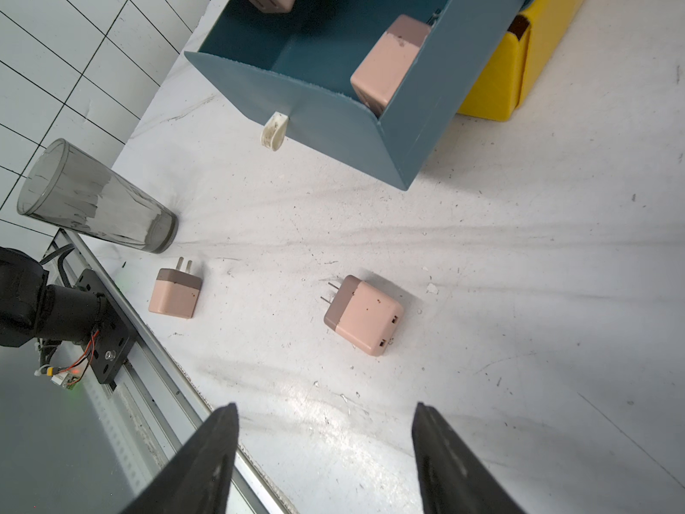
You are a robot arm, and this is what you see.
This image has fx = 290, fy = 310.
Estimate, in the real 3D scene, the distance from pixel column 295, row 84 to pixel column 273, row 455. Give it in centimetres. I get 24.7 cm.
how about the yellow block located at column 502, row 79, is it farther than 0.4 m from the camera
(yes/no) no
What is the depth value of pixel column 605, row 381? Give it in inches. Roughly 6.6 in from the viewpoint.
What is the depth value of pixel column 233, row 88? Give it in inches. The depth is 8.1 in.
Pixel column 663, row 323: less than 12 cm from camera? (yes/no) no
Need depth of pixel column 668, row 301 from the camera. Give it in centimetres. I'd estimate 16.9 cm.
